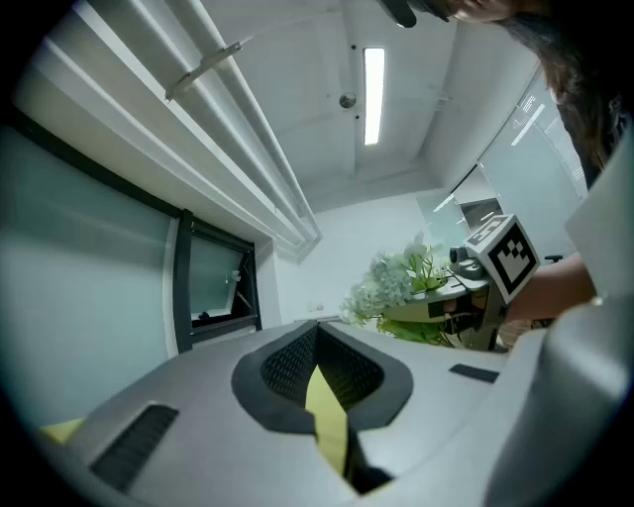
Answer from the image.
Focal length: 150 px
Which one is less deep in the scene, the point at (292, 293) or the point at (244, 175)?
Options: the point at (292, 293) | the point at (244, 175)
the point at (244, 175)

Camera-wise, the point at (224, 154) or the point at (232, 261), which is closer?
Options: the point at (224, 154) | the point at (232, 261)
the point at (224, 154)

What distance separates the point at (413, 131) from the camera?
Options: 2.9 ft | 13.7 ft | 6.3 ft
6.3 ft

how far away is the point at (265, 179) from the camera in this shot
Options: 0.7 ft | 1.6 ft | 0.3 ft | 3.4 ft
3.4 ft

Tell me the distance from the viewpoint to the point at (419, 152).
Options: 7.9 ft | 2.3 ft | 14.6 ft | 4.3 ft
7.9 ft

